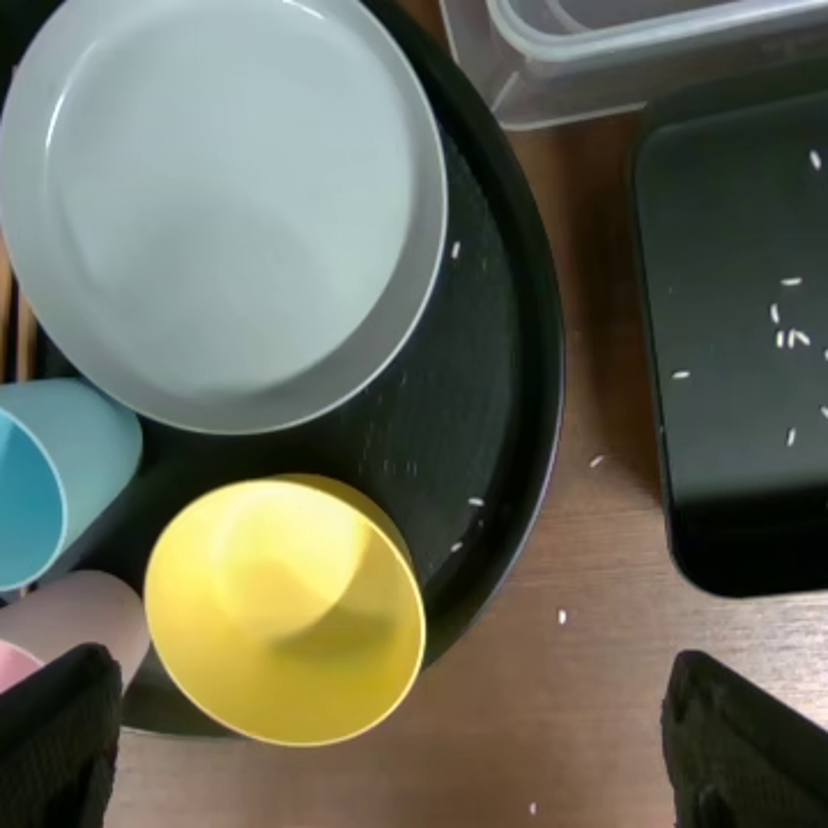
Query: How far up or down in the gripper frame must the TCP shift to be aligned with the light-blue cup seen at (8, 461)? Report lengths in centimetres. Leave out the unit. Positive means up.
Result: -8.5
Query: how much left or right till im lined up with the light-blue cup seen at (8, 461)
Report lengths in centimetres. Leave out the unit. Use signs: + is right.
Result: -16.9
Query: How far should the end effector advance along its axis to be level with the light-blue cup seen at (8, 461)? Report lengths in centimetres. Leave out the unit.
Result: 21.7
